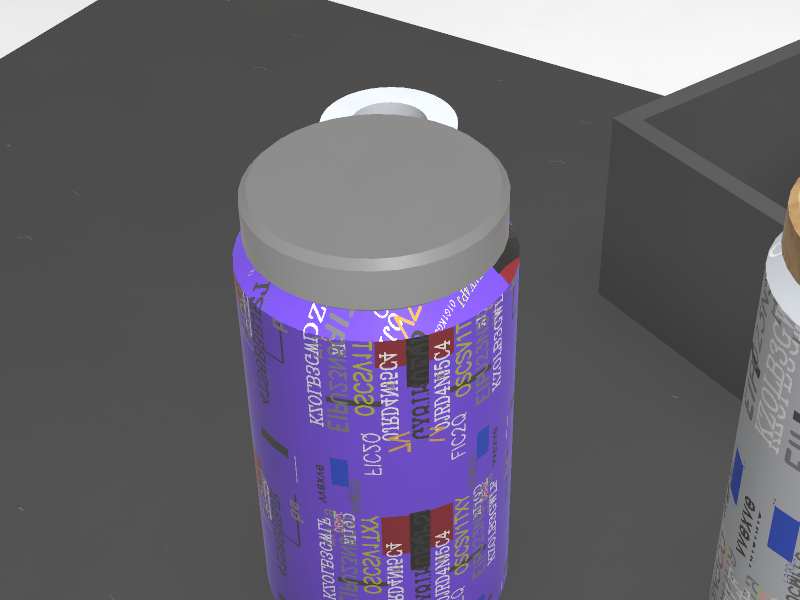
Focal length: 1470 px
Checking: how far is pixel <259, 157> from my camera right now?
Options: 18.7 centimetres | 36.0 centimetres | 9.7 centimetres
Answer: 36.0 centimetres
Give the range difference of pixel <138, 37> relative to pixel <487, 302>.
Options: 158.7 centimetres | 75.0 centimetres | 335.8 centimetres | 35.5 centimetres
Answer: 35.5 centimetres
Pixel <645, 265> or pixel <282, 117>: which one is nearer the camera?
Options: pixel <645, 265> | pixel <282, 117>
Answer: pixel <645, 265>
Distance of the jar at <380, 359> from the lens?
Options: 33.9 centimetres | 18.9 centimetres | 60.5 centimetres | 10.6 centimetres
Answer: 33.9 centimetres
